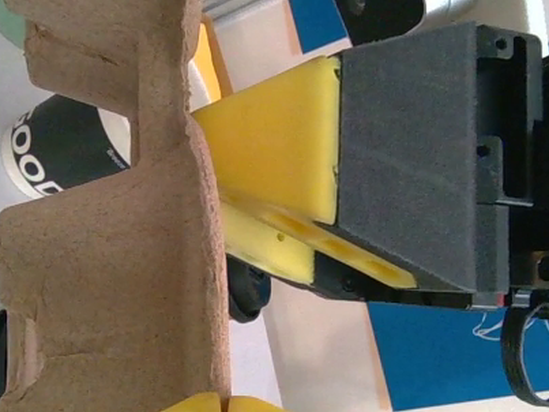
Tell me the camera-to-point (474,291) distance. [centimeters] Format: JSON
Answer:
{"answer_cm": 11.0}
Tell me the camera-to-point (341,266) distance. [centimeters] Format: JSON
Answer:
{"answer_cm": 18.7}
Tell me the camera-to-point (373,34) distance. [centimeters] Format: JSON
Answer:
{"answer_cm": 19.2}
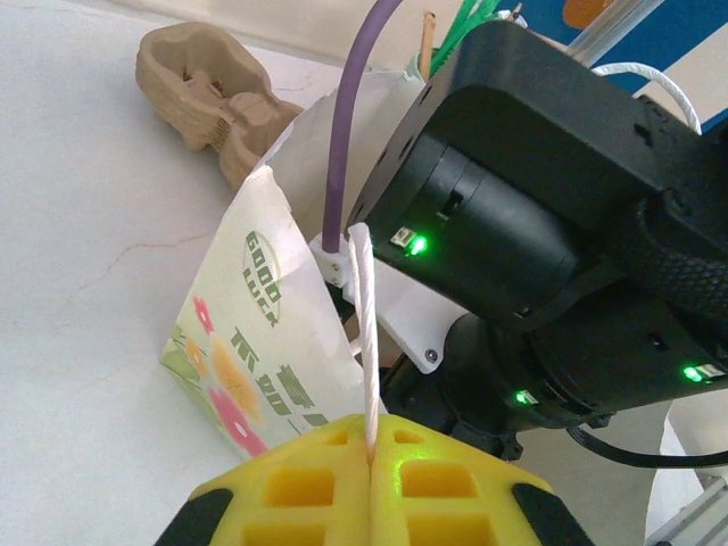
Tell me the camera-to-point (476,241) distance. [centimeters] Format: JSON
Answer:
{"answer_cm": 11.2}
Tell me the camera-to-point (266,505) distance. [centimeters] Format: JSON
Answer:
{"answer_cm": 6.1}
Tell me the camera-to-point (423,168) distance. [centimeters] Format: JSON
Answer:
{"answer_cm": 10.4}
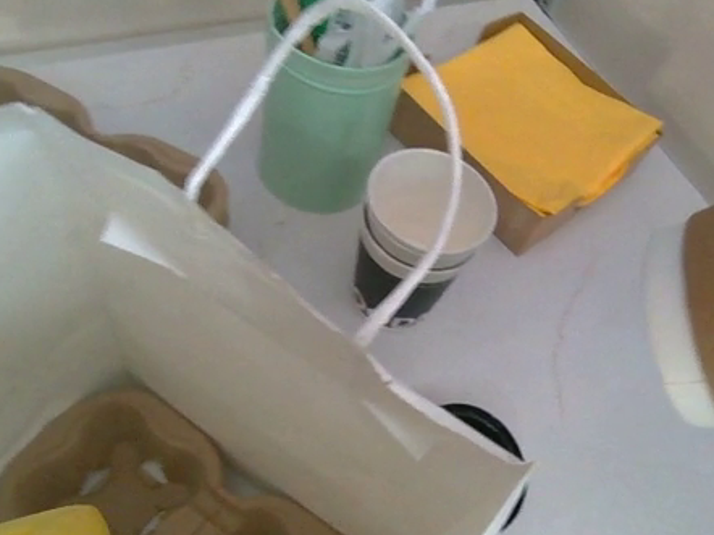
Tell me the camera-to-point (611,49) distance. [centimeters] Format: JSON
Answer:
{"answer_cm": 80.4}
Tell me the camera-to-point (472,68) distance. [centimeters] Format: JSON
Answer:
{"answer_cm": 64.2}
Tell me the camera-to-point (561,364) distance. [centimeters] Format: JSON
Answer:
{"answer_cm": 52.0}
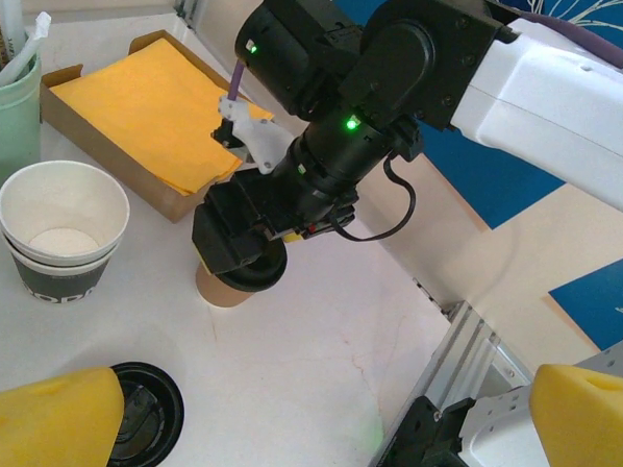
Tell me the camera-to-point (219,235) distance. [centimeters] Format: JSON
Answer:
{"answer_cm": 32.1}
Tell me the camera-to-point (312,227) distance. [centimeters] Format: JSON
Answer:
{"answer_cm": 34.1}
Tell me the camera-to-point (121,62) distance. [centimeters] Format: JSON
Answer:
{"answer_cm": 53.1}
